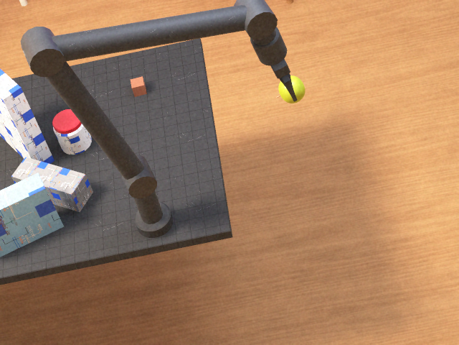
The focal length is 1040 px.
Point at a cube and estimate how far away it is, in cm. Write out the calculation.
Pixel: (138, 86)
Edges: (136, 78), (140, 95)
Size in the image = sqrt((140 - 136)^2 + (95 - 78)^2) = 17 px
Actual size: about 5.0 cm
Depth = focal length * actual size / size in the image = 1040 * 5.0 / 17 = 305.9 cm
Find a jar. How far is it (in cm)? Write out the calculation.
Pixel: (71, 133)
Edges: (55, 116), (83, 151)
Size in the image = sqrt((83 - 55)^2 + (151 - 116)^2) = 45 px
Actual size: about 11.9 cm
Depth = focal length * actual size / size in the image = 1040 * 11.9 / 45 = 275.0 cm
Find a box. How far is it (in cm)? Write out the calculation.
Pixel: (57, 182)
Edges: (14, 172), (90, 195)
Size in the image = sqrt((90 - 14)^2 + (195 - 172)^2) = 79 px
Actual size: about 20.8 cm
Depth = focal length * actual size / size in the image = 1040 * 20.8 / 79 = 273.8 cm
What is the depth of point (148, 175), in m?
2.438
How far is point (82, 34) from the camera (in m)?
2.122
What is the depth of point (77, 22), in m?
4.210
